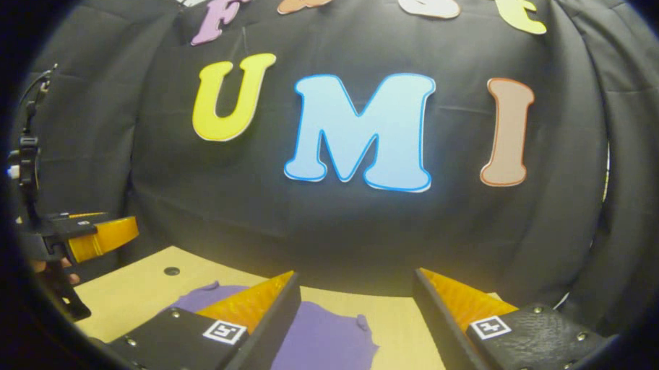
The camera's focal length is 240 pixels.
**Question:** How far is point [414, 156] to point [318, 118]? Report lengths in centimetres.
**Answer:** About 24.4 centimeters

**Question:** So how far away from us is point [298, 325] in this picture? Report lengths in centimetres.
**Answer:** About 40.2 centimeters

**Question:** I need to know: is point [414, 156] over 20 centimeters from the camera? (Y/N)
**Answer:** Y

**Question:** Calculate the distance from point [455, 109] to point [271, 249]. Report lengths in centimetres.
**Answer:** About 60.8 centimeters

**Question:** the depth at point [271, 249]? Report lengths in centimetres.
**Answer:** About 59.4 centimeters

